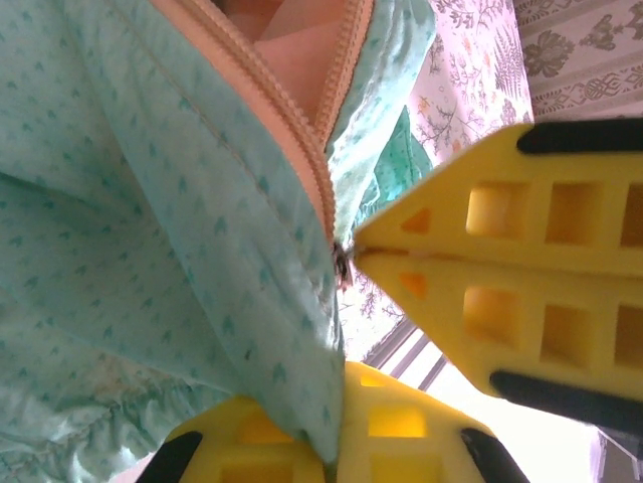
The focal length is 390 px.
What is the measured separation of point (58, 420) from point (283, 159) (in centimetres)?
11.4

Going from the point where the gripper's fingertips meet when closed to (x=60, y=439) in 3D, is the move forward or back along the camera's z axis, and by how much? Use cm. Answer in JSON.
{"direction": "forward", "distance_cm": 2.8}

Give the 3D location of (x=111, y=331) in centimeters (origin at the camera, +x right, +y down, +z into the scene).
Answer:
(-6.3, 2.6, 11.4)

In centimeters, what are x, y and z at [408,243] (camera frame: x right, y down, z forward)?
(1.6, 0.0, 7.5)

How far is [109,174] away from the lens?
0.113 meters

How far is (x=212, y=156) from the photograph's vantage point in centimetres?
6.9

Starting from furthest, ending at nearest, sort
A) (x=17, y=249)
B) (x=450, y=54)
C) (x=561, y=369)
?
(x=450, y=54) → (x=17, y=249) → (x=561, y=369)

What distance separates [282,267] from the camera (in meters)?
0.068

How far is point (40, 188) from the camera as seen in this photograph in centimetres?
11.1

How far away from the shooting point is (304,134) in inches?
2.99

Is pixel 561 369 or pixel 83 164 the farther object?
pixel 83 164

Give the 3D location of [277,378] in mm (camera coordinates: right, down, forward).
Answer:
(-8, 22, 64)

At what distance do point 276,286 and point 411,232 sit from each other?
0.027 metres

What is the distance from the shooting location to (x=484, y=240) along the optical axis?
0.069 meters

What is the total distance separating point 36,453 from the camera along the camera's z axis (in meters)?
0.118

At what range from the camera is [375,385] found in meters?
0.079

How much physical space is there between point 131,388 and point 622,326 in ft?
0.465

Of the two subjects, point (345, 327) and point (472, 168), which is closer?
point (472, 168)

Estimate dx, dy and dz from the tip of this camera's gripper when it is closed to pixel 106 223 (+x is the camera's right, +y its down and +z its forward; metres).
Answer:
(-0.068, -0.040, 0.024)

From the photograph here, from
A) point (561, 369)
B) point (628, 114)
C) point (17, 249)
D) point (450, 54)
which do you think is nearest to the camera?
point (561, 369)

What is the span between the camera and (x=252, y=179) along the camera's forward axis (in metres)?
0.069

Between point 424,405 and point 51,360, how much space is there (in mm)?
112

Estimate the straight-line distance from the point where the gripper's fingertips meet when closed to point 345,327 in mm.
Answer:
140

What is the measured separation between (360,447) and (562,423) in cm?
65.8

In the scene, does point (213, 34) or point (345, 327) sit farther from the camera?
point (345, 327)

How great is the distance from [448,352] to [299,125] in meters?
0.051

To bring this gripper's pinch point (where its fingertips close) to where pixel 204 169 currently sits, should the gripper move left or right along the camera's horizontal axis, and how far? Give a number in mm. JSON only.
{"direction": "left", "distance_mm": 23}
